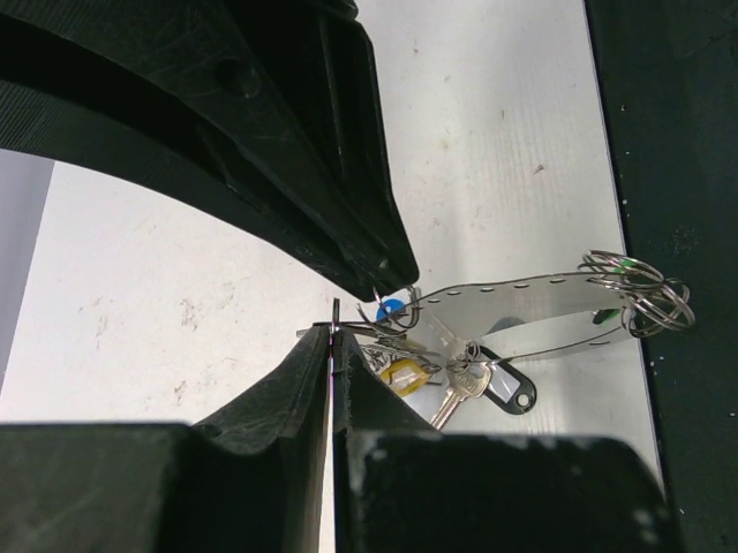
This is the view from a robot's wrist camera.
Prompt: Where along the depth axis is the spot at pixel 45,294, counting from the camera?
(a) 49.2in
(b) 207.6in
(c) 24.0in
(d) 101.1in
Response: c

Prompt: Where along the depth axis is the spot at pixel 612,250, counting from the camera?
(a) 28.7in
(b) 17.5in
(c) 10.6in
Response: c

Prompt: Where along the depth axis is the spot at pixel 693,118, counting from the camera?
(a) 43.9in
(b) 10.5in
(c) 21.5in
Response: b

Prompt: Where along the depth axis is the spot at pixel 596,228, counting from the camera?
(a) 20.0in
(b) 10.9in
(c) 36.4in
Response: b

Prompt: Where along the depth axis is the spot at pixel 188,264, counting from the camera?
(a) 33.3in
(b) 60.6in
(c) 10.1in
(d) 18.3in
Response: d

